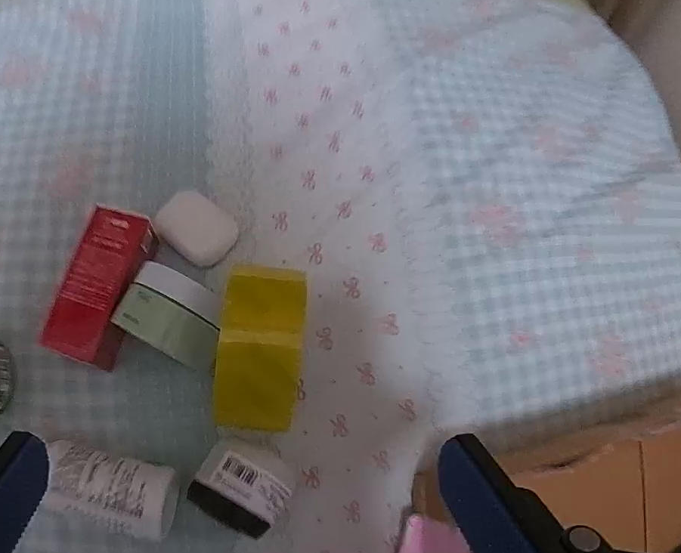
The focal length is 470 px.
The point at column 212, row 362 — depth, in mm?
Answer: 252 millimetres
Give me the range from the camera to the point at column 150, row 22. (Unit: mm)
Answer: 377 millimetres
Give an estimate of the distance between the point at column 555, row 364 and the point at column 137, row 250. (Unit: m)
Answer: 0.311 metres
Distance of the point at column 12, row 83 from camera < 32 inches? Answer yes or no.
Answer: yes
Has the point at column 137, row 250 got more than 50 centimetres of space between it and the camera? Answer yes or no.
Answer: no
